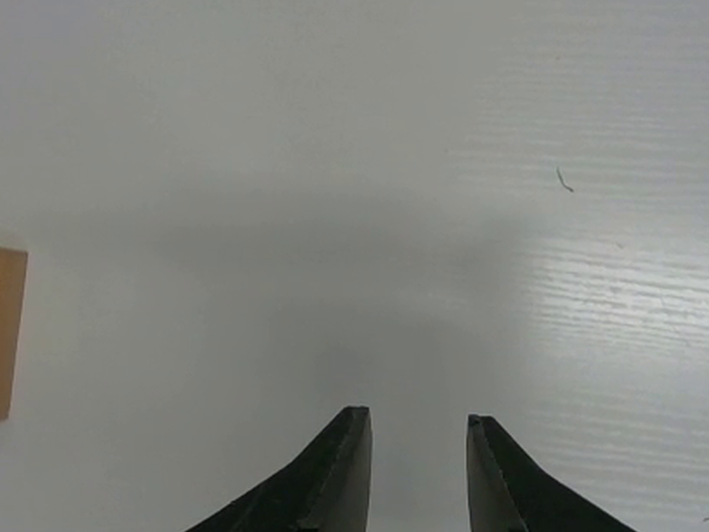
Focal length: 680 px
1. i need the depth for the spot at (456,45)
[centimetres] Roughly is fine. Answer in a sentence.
The camera sees the spot at (456,45) at a depth of 28 cm.
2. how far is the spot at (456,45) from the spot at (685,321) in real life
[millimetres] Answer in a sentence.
The spot at (456,45) lies at a distance from the spot at (685,321) of about 141 mm.
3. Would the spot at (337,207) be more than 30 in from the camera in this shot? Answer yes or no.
no
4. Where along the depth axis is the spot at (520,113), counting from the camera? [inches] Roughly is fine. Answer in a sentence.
The distance from the camera to the spot at (520,113) is 11 in.
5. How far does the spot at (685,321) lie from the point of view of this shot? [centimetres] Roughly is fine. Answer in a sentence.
The range from the camera to the spot at (685,321) is 25 cm.
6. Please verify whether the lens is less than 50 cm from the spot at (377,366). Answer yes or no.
yes
